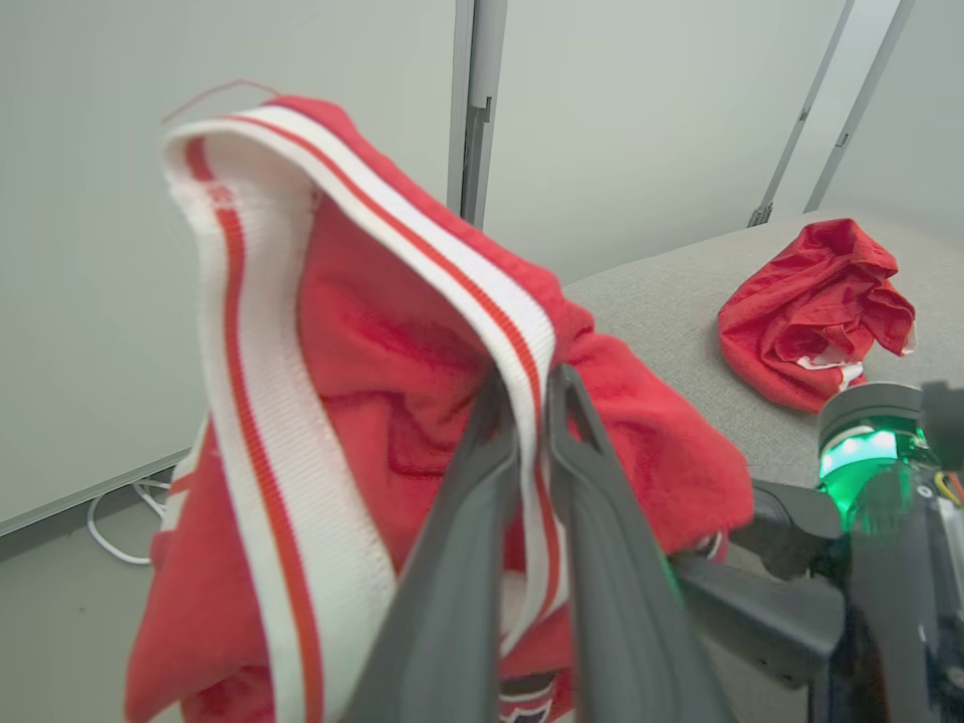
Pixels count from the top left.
Quick check: the garment at (802, 319) wider than 33 cm?
A) Yes
B) No
Answer:
B
Estimate depth: the garment at (802, 319).
A) 27 cm
B) 72 cm
C) 44 cm
D) 16 cm
Answer:
C
